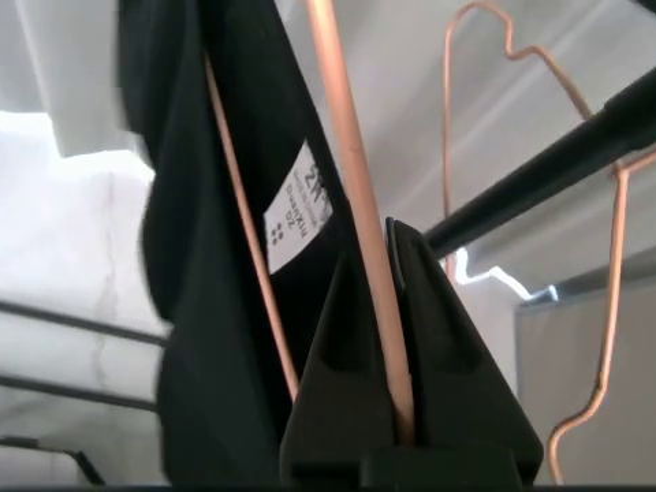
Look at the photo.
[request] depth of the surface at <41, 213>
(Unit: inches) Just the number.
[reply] 40.8
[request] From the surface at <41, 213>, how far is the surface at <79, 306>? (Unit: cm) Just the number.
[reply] 23.7
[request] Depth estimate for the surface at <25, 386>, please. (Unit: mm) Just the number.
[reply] 920
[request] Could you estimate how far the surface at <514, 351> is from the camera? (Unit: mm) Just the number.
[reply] 1444
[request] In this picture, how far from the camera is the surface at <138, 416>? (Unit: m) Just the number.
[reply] 0.982
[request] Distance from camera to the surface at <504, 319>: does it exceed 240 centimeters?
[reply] no
